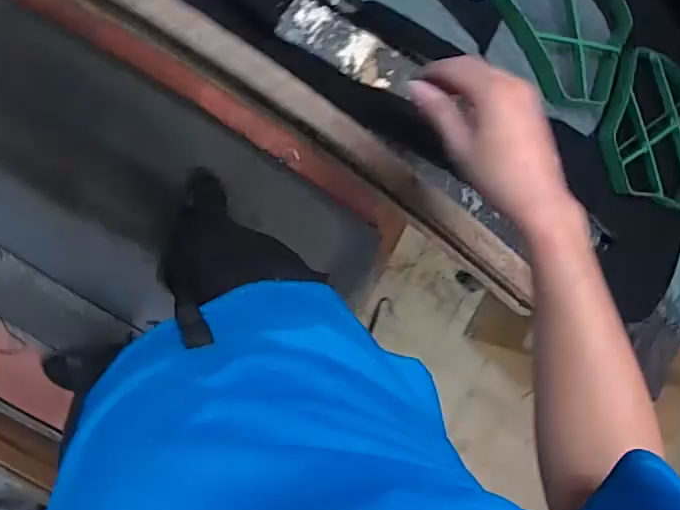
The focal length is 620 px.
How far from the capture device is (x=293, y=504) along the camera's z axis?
0.247 m

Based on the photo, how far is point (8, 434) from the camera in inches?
46.89

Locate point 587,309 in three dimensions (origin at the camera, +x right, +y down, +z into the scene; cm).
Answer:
(17.6, 3.6, 40.8)

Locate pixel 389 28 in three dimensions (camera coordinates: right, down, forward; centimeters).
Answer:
(5.7, -22.3, 58.4)

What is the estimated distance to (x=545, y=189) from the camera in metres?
0.427

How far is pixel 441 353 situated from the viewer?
5.949 ft

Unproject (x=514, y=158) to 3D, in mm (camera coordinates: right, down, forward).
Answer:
(128, -69, 430)

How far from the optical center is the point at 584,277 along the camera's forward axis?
415 millimetres

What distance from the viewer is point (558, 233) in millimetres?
421

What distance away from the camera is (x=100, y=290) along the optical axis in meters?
1.296

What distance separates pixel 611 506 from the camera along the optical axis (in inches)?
12.28

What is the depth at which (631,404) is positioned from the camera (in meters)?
0.393
